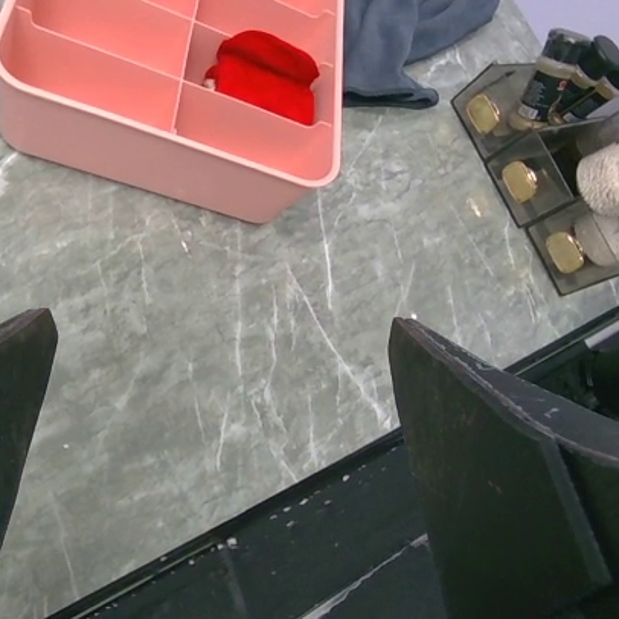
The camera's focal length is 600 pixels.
Query: With respect to the gripper, is the pink tray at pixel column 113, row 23 located on the left or on the right?
Result: left
Query: Along the gripper's pointing direction, would the pink tray lie beyond a 5.4 inches advance? Yes or no?
Result: yes
